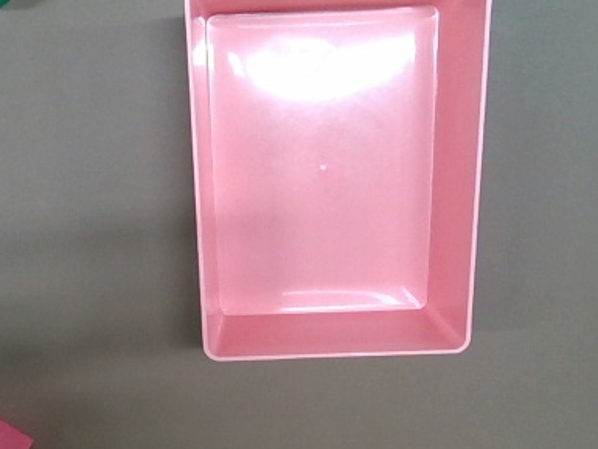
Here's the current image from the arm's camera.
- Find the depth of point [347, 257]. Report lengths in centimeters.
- 63.5cm
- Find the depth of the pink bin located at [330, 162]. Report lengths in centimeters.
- 61.5cm
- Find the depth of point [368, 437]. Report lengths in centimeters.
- 67.4cm
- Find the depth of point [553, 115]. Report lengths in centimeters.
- 62.7cm
